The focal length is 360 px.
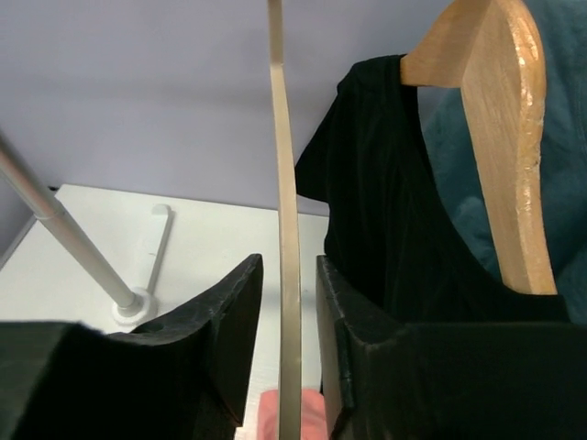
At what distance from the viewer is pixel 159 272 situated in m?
0.569

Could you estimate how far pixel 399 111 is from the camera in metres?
0.247

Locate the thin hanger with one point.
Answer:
(286, 182)

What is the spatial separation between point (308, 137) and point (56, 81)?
36.2 cm

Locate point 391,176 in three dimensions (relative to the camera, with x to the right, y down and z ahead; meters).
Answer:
(0.068, -0.031, 0.272)

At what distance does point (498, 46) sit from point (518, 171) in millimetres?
52

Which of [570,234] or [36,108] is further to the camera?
[36,108]

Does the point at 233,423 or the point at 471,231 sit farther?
the point at 471,231

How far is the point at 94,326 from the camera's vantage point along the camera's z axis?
514 millimetres

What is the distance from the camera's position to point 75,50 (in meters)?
0.455

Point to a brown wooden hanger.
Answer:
(504, 119)

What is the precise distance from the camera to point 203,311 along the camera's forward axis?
8.6 cm

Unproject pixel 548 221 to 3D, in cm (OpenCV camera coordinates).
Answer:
(23.3, 0.4, 33.5)

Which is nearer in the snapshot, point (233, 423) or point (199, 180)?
point (233, 423)

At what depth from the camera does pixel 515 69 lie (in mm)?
137

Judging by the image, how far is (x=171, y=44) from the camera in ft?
1.409

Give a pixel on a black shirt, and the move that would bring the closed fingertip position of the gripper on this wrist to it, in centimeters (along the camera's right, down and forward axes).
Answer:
(394, 210), offset (7.6, -2.4, 12.3)

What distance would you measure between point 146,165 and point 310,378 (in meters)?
0.429

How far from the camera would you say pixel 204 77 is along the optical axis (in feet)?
1.505

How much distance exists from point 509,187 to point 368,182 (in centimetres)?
21.5
